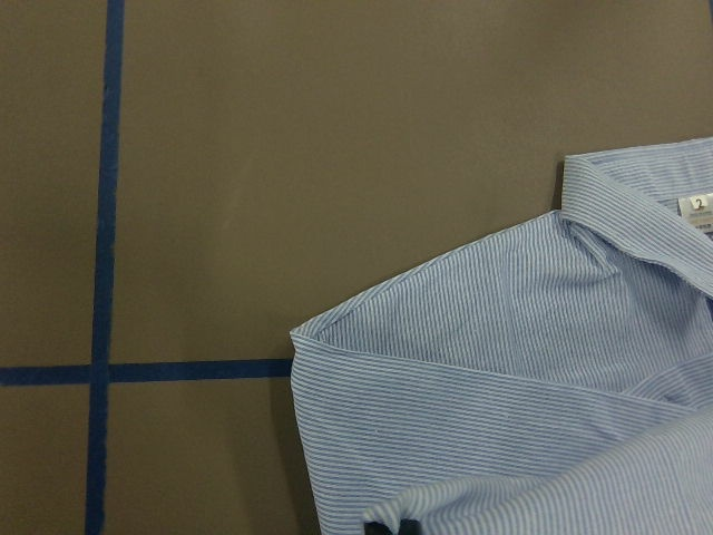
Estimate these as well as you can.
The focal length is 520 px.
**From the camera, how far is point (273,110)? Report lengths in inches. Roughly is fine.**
12 inches

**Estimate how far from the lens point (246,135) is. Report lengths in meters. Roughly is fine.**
0.30 meters

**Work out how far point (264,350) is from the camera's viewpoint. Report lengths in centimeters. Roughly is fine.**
29 centimeters

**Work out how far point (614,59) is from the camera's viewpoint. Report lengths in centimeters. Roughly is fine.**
34 centimeters

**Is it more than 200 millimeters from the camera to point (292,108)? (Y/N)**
Y

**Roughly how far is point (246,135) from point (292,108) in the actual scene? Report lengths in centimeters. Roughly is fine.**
3 centimeters

